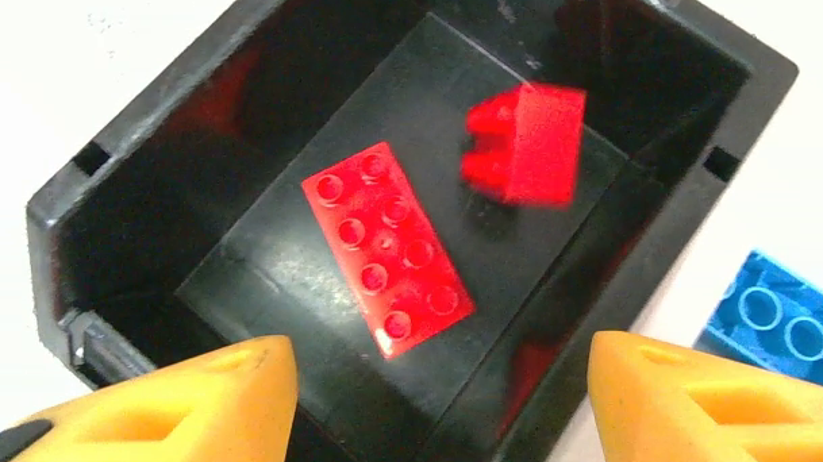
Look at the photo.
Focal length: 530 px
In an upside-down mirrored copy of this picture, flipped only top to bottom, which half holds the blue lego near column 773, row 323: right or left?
right
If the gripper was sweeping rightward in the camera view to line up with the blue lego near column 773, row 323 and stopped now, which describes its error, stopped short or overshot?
stopped short
